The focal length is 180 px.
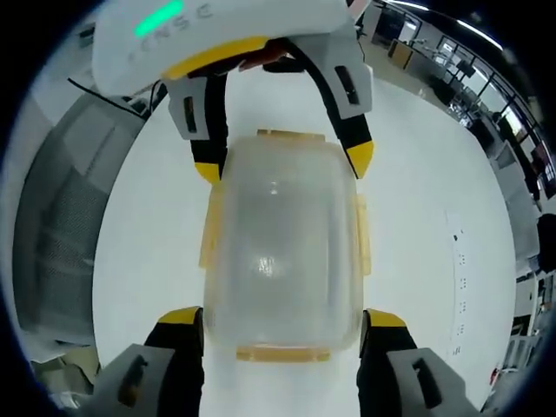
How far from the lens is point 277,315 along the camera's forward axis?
0.475 feet

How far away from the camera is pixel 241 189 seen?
172mm

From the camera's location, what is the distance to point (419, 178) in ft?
0.783

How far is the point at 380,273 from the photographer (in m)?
0.185

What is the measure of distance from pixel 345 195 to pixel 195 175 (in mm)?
186

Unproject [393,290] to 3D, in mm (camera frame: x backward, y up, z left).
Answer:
(-179, -83, -137)

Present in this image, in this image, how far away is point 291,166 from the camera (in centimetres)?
18.3

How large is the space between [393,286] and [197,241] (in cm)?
23.6

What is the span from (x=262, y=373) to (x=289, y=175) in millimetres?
213

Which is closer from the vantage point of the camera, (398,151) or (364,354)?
(364,354)

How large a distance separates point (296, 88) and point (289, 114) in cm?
10.2

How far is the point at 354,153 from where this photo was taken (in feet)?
0.367

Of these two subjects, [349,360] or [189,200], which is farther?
[189,200]

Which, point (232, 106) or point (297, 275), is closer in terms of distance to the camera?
point (297, 275)

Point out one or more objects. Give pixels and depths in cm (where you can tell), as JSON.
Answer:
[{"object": "grey panel", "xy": [60, 217]}, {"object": "white table", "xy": [434, 200], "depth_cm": 22.7}]

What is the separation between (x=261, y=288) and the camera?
0.151m

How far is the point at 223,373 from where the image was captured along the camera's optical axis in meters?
0.141

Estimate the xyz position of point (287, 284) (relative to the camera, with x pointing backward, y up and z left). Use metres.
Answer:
(-0.153, -0.055, -0.007)
